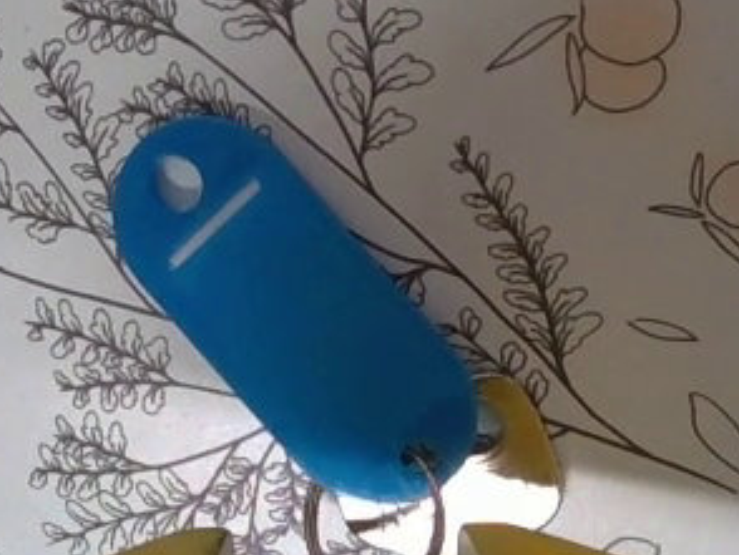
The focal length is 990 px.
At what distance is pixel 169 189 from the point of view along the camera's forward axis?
105 millimetres

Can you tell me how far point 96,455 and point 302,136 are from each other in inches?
1.94

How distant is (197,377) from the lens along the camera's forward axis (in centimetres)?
11.5

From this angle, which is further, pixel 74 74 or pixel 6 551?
pixel 6 551

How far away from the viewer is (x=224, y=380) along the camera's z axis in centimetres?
11.5

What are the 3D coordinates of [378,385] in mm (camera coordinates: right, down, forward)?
(1, 11, 104)

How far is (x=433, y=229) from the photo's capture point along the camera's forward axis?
0.339 ft

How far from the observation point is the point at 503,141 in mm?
99

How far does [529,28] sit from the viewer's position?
0.095 m

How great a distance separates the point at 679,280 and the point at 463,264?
0.022 m

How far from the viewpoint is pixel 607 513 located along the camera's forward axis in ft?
0.360

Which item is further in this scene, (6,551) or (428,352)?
(6,551)

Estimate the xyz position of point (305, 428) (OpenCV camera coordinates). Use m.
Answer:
(-0.007, 0.016, 0.107)

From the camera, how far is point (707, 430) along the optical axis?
0.342 ft

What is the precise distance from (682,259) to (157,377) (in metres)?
0.061

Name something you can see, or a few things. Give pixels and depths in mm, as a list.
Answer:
- blue key (290, 310): 104 mm
